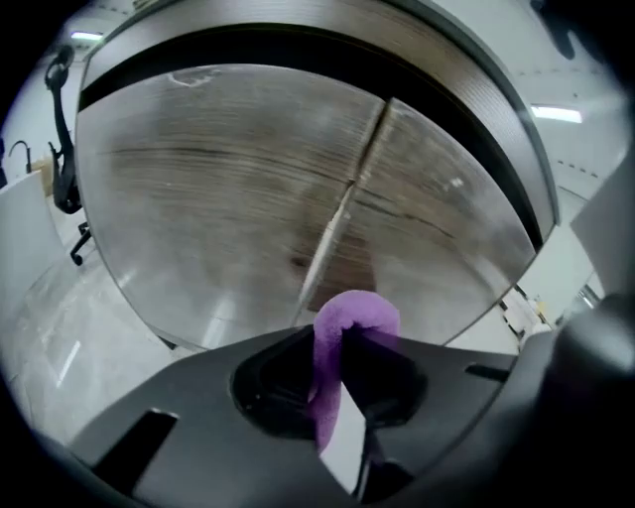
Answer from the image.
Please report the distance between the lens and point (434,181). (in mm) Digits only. 84
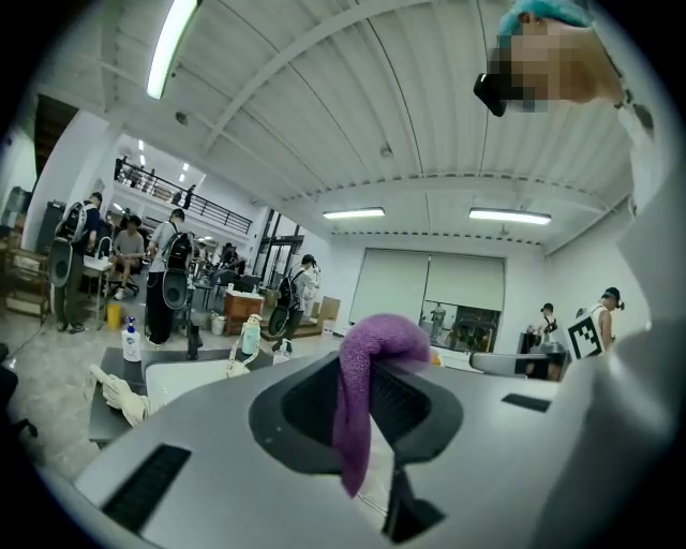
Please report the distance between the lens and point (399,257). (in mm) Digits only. 3955
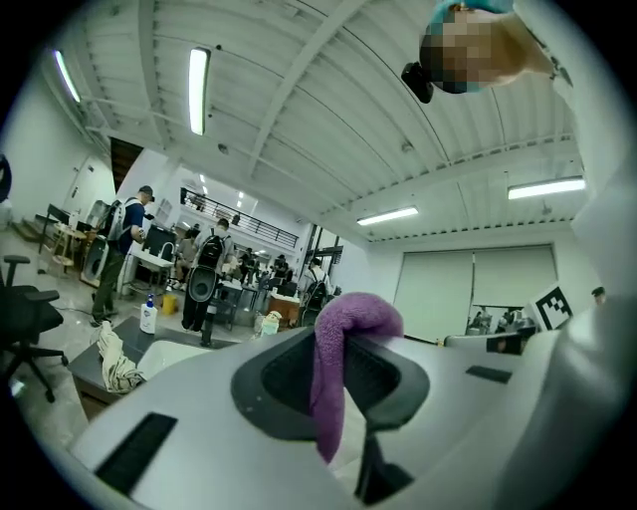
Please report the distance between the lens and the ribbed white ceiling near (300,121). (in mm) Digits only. 1407
